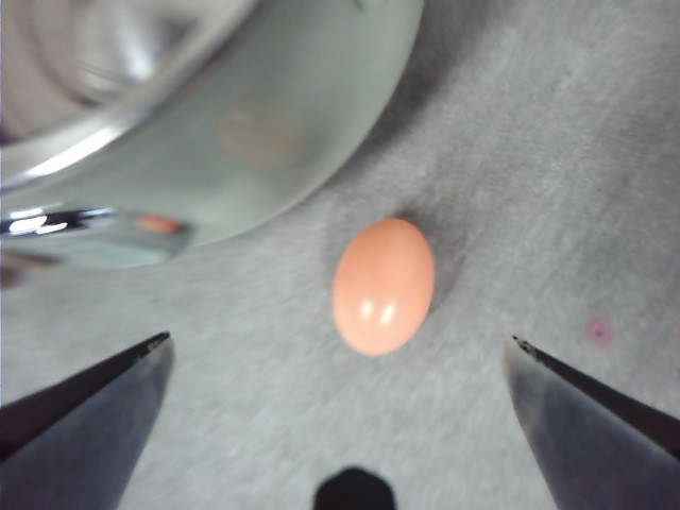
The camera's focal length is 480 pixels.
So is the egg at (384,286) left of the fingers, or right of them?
Right
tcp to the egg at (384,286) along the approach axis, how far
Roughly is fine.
Around 6 centimeters
